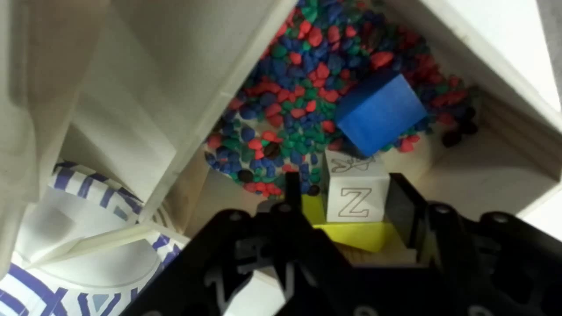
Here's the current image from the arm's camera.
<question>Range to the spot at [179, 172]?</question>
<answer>About 13.7 centimeters.</answer>
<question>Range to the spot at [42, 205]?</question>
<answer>About 20.1 centimeters.</answer>
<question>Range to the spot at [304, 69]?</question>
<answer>About 15.7 centimeters.</answer>
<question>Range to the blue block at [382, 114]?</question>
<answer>About 15.2 centimeters.</answer>
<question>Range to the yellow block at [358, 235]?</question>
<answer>About 17.1 centimeters.</answer>
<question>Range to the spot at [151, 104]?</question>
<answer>About 17.3 centimeters.</answer>
